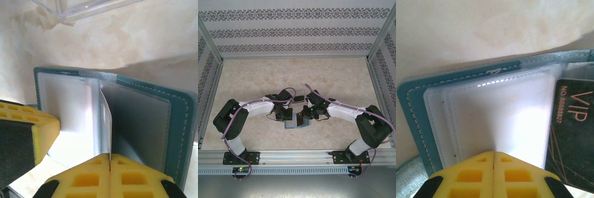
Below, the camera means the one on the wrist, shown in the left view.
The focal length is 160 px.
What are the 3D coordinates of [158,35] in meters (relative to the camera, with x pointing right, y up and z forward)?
(0.036, 0.038, 0.097)

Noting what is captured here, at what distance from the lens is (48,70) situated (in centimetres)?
15.8

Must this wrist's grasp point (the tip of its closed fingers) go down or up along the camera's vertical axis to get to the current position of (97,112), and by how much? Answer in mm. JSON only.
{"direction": "up", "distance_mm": 26}

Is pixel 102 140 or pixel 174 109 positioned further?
pixel 102 140

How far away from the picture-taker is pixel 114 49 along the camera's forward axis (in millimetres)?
116

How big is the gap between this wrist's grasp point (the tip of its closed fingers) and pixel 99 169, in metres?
0.023

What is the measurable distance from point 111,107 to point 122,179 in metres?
0.061

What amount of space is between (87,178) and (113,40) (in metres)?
0.089

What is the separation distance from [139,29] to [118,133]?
0.075 m

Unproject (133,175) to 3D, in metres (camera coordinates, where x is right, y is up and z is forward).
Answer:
(0.015, -0.034, 0.070)

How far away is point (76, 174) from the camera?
0.227ft

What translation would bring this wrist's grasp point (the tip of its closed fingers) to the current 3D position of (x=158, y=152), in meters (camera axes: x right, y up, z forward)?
(0.031, 0.002, 0.007)

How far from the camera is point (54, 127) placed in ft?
0.488

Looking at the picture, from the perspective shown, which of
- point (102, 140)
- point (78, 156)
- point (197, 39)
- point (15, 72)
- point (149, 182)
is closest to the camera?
point (149, 182)

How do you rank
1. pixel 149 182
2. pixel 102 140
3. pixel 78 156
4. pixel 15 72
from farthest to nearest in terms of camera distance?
pixel 15 72 > pixel 78 156 > pixel 102 140 > pixel 149 182

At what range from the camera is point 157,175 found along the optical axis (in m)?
0.065

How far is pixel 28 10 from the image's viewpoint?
6.13 inches

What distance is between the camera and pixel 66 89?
0.469 feet

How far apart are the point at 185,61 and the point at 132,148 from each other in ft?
0.225

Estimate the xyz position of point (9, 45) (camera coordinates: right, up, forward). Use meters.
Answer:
(-0.101, 0.060, 0.189)

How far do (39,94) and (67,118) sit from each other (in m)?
0.045

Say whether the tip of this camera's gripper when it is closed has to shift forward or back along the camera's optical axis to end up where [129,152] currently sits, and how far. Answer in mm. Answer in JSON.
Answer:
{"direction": "forward", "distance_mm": 26}

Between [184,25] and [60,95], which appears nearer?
[184,25]

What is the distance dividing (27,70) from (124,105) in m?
0.122

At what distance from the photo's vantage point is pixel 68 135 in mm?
155

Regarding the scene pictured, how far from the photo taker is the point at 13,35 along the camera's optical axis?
180 millimetres

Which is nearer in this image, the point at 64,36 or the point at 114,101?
the point at 114,101
